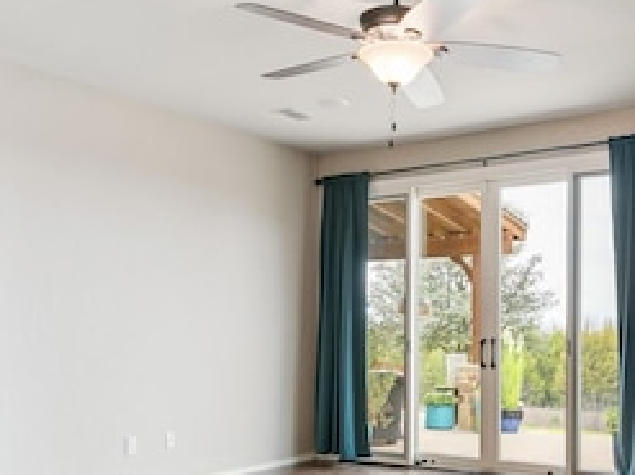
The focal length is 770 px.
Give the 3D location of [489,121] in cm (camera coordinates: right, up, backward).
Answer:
(142, 93, -621)

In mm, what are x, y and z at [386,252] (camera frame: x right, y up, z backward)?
(672, -154, -7135)

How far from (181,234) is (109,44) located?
1784 mm

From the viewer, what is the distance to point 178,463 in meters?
6.13

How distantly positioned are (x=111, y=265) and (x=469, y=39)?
3008 millimetres

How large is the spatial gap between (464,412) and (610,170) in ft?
7.90

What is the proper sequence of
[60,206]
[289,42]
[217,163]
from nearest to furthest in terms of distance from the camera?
[289,42]
[60,206]
[217,163]

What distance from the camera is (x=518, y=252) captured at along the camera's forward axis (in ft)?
20.6

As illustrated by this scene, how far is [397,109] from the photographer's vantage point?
236 inches

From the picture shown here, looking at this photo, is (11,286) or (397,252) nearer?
(11,286)

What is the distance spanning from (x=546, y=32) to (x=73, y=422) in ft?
13.1

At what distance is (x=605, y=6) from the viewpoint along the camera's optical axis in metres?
3.95

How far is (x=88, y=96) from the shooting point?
229 inches

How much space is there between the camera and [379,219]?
721 centimetres

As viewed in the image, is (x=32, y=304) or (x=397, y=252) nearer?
(x=32, y=304)

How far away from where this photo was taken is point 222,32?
4636 millimetres

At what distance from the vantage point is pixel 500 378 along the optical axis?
6.21 metres

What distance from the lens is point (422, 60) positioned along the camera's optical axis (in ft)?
11.5

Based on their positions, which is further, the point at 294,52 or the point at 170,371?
the point at 170,371

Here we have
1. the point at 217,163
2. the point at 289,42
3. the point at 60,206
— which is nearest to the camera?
the point at 289,42

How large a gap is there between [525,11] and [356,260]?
11.3 ft

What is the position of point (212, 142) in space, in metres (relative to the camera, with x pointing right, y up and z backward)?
(-0.81, 0.75, -6.68)

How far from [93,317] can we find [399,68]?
318cm
